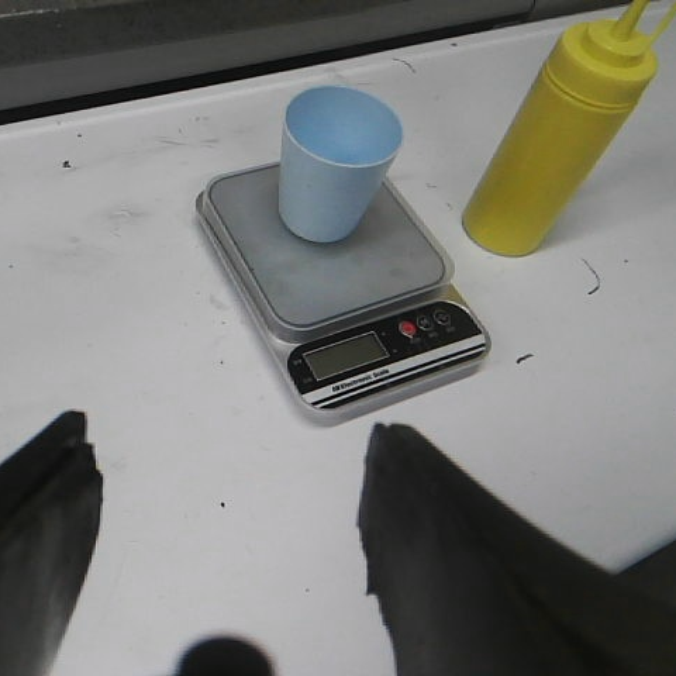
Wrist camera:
Q1. Sorting the cup and the bottle located at (600, 66) by pixel x in descending order, which comes first, the cup or the bottle located at (600, 66)?
A1. the bottle

Q2. If you edit the photo so the bottle located at (600, 66) and the cup trade places, would the bottle located at (600, 66) then be on the left or right of the cup?
A2. left

